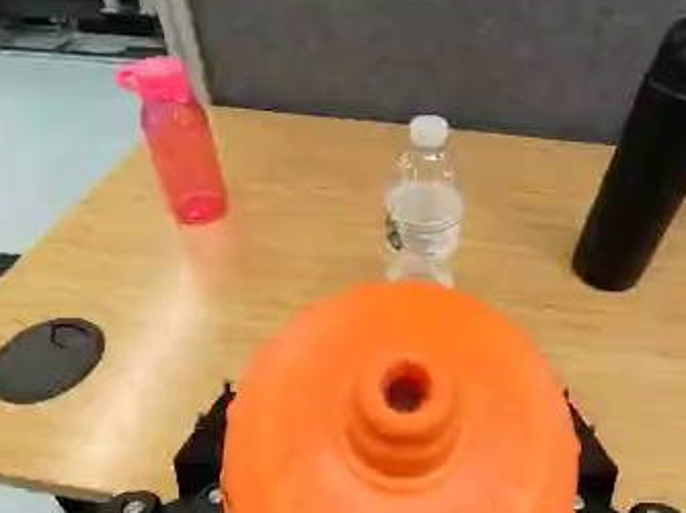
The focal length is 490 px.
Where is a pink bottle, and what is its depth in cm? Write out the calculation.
Location: (173, 120)
Opposite edges: (145, 61), (213, 219)
Size in the image = sqrt((213 - 145)**2 + (219 - 61)**2) = 172 px
Physical size ~ 17.9 cm
Depth = focal length * physical size / size in the image = 490 * 17.9 / 172 = 51.0 cm
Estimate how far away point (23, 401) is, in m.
0.409
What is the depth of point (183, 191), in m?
0.550
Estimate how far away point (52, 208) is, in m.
1.769
